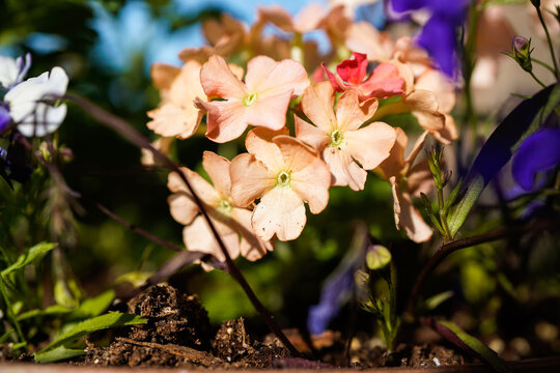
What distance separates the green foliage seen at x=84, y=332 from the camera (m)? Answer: 0.171 metres
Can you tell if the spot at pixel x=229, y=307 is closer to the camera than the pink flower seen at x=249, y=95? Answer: No
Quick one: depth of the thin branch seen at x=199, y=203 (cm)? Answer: 16.2 centimetres
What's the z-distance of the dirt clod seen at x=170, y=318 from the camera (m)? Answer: 0.175 metres
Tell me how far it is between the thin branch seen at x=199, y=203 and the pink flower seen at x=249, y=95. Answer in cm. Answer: 2.9 centimetres
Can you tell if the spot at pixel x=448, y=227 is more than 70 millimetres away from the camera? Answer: Yes
